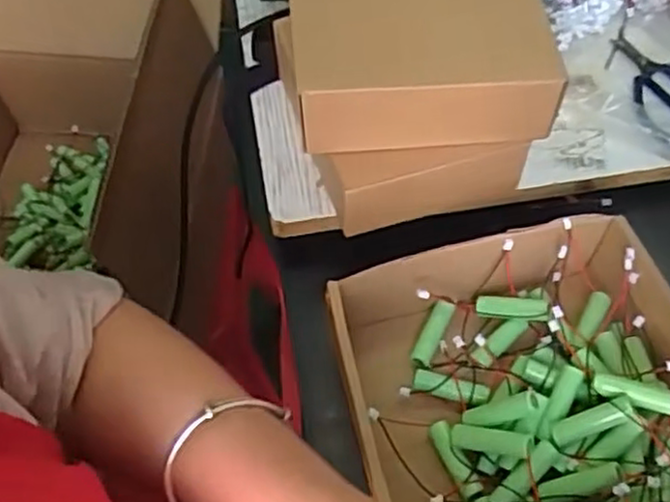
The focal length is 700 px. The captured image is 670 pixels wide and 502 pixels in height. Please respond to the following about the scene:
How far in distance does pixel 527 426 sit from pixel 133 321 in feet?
0.731

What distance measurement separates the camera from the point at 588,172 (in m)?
0.507

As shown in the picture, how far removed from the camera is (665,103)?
0.535 metres

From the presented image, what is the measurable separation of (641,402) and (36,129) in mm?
837

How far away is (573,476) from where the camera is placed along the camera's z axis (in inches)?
14.98

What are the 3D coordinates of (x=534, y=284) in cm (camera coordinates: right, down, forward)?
(13.9, 2.3, 47.5)

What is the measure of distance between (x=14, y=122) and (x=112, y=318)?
680mm

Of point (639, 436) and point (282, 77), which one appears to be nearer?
point (639, 436)

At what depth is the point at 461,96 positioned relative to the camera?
0.420 meters

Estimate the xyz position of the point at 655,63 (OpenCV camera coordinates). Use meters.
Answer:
(0.265, -0.155, 0.558)

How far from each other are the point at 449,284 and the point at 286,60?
8.44 inches

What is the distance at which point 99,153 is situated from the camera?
936 millimetres

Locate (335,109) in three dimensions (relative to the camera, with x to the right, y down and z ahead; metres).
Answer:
(0.001, -0.084, 0.425)

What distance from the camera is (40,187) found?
0.897 m

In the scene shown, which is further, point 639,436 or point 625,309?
point 625,309

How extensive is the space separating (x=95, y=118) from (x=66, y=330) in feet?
2.188

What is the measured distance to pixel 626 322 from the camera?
17.10 inches

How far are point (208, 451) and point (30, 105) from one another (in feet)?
2.484

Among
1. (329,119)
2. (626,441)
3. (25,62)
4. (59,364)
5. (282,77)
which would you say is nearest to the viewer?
(59,364)

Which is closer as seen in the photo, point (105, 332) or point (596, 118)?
point (105, 332)

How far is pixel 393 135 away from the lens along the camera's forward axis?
0.442 m

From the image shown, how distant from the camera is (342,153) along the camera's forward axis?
1.486 feet

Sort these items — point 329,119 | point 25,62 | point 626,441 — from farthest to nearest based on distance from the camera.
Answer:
point 25,62 → point 329,119 → point 626,441
